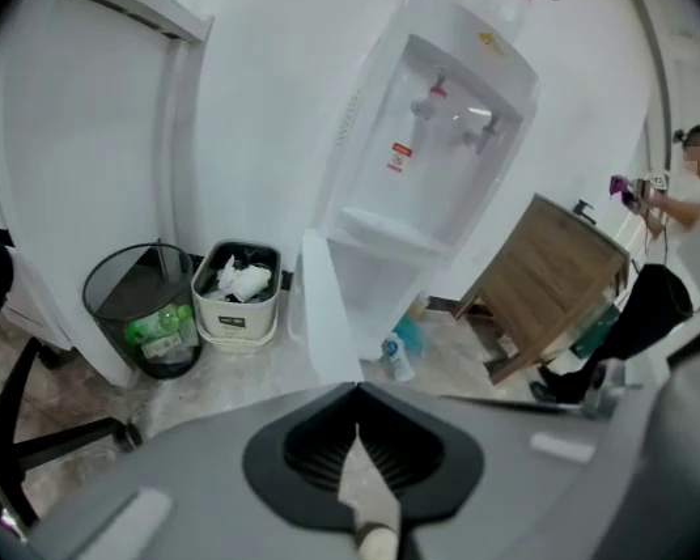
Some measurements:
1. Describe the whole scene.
A tilted wide-angle view shows a white water dispenser with its lower door open, standing against a white wall. To its left are a dark round bin with green bottles in it and a light-coloured bin with crumpled white paper or tissue, and to its right are a wooden cabinet and a person holding something. In the foreground is a grey and black device with a pointed metal blade or tip.
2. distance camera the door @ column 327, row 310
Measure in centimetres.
Around 20.3 cm.
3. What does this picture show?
It shows a room with a white water dispenser, two waste bins, a wooden cabinet and a person at the right, seen from behind a grey and black device.
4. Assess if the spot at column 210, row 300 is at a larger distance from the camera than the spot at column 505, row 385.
No
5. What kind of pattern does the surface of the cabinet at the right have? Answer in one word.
Woodgrain
